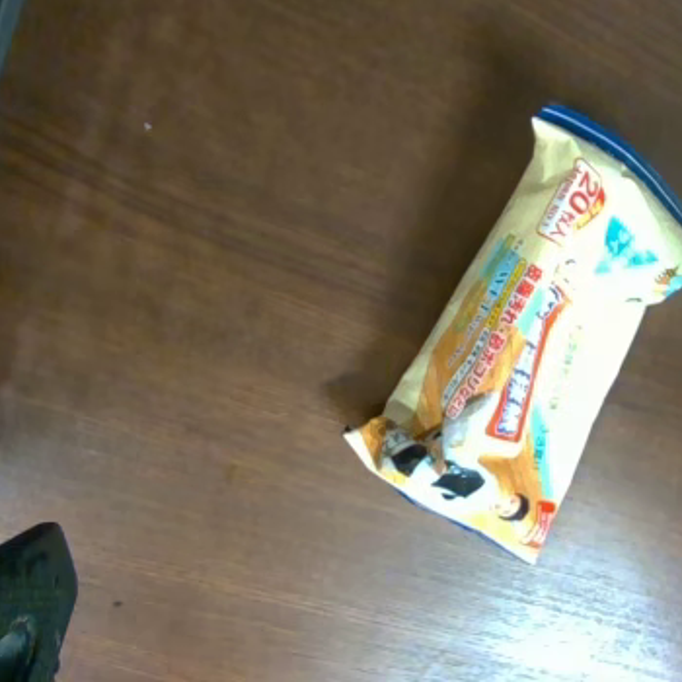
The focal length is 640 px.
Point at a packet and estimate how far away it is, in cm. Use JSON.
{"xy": [474, 439], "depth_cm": 29.5}
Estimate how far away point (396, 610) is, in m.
0.366
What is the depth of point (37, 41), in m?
0.290
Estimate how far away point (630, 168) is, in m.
0.300
